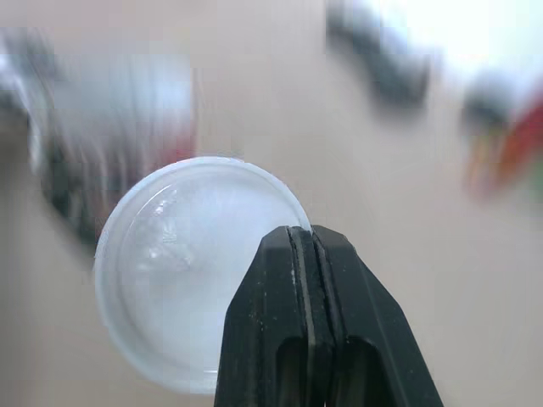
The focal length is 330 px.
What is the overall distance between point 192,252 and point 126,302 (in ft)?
0.082

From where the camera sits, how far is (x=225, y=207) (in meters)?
0.112

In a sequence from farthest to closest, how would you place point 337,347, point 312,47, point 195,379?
point 312,47 → point 195,379 → point 337,347

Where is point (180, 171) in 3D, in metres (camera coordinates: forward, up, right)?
(0.110, 0.011, -0.031)

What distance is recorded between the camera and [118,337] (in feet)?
0.313

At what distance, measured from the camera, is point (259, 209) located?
113 millimetres

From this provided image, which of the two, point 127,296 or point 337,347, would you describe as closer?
point 337,347

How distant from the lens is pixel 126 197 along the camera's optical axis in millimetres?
104

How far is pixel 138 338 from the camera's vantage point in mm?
100

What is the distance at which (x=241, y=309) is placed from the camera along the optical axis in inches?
2.48

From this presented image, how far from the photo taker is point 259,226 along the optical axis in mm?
113

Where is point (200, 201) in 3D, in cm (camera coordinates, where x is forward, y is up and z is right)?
(11.1, 0.1, -2.5)

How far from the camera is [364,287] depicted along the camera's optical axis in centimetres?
6.6

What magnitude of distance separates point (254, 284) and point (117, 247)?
0.191 feet

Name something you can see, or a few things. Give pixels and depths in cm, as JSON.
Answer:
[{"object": "round translucent white lid", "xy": [191, 272], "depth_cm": 10.9}]

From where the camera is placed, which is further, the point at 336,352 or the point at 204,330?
the point at 204,330

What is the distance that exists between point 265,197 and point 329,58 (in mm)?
398

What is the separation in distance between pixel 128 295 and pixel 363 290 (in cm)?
7.5
